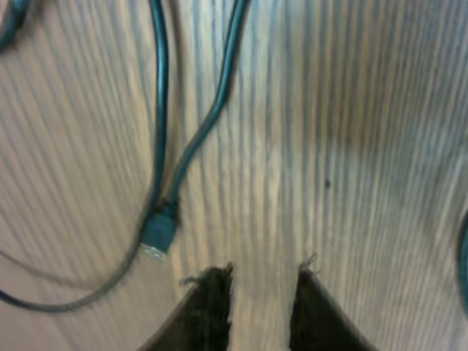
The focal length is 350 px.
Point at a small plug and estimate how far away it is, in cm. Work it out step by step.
Pixel: (160, 223)
Edges: (145, 226), (174, 233)
Span in the image = √((174 - 145)² + (233 - 226)²) = 30 px
Real span ≈ 1.8 cm
Distance from the camera = focal length × real span / span in the image = 350 × 1.8 / 30 = 21.0 cm
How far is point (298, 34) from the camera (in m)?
0.130
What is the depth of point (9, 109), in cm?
18.3
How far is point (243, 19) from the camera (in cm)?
13.3
